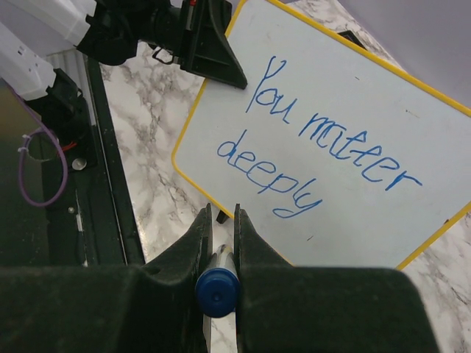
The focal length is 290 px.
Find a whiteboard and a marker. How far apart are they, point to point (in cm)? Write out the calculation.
Whiteboard: at (342, 154), depth ~ 34.5 cm
Marker: at (218, 286), depth ~ 6.6 cm
Offset in the image plane ~ 14.0 cm
Depth offset = 34.5 - 6.6 = 27.9 cm
Total distance = sqrt(offset in the image plane**2 + depth offset**2) = sqrt(14.0**2 + 27.9**2) = 31.2 cm
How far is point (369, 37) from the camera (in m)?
0.776
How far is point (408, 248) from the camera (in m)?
0.334
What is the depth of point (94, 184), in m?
0.580
